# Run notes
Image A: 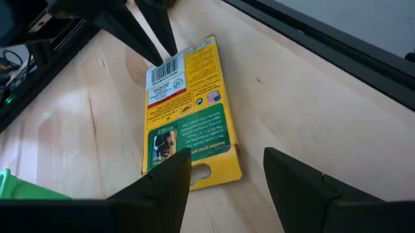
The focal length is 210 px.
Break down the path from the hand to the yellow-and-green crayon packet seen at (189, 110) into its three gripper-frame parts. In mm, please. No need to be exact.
25 mm left, then 9 mm up, then 49 mm forward.
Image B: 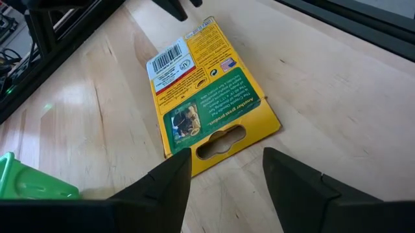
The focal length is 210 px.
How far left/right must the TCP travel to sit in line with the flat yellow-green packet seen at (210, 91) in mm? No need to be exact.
9 mm left.
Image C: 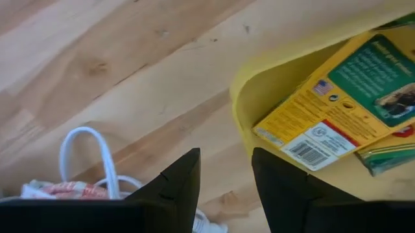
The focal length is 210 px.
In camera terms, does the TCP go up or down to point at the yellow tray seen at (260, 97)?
Up.
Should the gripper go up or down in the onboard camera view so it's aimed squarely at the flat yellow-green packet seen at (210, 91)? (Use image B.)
Up.
